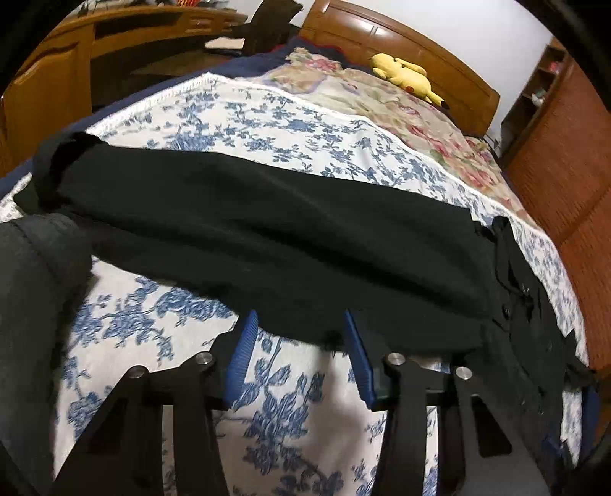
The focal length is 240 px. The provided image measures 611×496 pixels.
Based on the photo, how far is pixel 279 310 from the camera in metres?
0.132

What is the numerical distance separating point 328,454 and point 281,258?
12.2 centimetres

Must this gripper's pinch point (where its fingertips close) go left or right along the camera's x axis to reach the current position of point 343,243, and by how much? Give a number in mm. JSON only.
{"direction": "right", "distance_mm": 27}

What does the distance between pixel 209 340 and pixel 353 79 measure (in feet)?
3.788

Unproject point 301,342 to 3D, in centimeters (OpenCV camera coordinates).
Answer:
(0.0, 4.9, 13.1)

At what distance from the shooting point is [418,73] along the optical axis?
0.925 metres

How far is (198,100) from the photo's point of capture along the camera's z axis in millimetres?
279

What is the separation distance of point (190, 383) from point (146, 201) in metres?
0.125

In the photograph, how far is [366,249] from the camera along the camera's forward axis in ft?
0.483

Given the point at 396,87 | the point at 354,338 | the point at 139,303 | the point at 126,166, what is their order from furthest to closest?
1. the point at 396,87
2. the point at 126,166
3. the point at 139,303
4. the point at 354,338

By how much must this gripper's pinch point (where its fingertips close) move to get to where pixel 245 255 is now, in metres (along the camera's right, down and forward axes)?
(-0.033, -0.036, 0.012)

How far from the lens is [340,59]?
0.922 metres

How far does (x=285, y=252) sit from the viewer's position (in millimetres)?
149

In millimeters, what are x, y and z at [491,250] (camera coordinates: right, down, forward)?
(269, -10, 253)

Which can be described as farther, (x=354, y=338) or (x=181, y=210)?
(x=181, y=210)

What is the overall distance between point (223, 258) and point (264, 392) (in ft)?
0.267

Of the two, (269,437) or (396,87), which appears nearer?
(269,437)

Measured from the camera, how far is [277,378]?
0.115 meters

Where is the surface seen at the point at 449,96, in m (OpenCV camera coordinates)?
(0.971, -1.054, 1.036)

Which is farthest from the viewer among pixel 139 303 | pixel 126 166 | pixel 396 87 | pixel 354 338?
pixel 396 87

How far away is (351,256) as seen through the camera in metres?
0.149

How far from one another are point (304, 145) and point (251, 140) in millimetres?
65

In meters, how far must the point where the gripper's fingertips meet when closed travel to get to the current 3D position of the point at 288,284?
0.023

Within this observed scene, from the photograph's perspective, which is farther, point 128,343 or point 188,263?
point 188,263

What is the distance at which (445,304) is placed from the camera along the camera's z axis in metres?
0.150

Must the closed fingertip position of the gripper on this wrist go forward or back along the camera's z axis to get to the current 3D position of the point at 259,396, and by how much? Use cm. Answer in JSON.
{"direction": "back", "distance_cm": 2.4}

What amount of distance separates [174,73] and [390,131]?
738 mm
